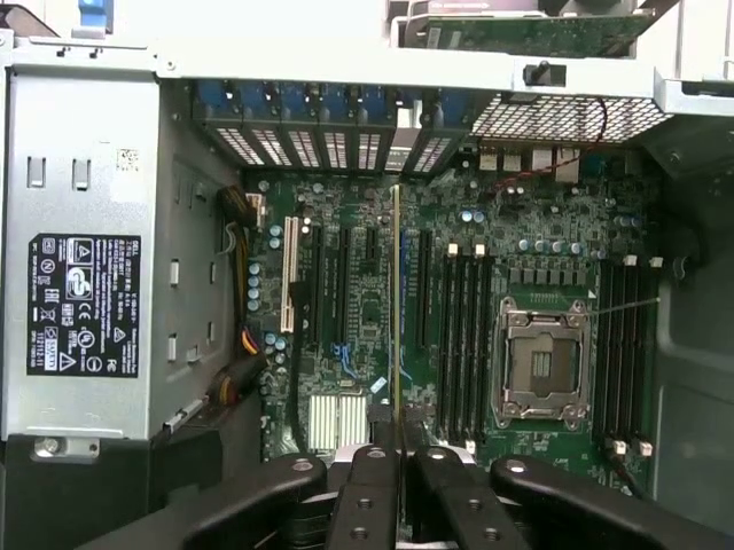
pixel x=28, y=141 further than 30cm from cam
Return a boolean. False
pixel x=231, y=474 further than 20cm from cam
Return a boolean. True
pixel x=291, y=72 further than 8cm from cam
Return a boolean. True
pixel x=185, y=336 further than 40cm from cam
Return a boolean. False
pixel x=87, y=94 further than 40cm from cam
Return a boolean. False
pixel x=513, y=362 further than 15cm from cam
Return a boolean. True
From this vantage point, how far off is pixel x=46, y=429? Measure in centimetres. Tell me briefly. Close to 20.2cm.
